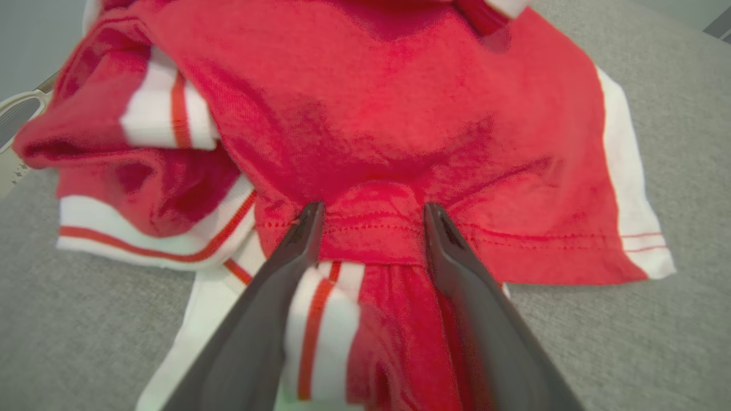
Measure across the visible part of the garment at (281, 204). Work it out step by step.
True size ≈ 21.3 cm
Edges: (60, 204), (648, 204)
Size in pixels = 648 - 60 = 588 px
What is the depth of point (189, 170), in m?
0.091
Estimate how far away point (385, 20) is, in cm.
9.1
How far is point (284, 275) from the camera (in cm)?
7.4
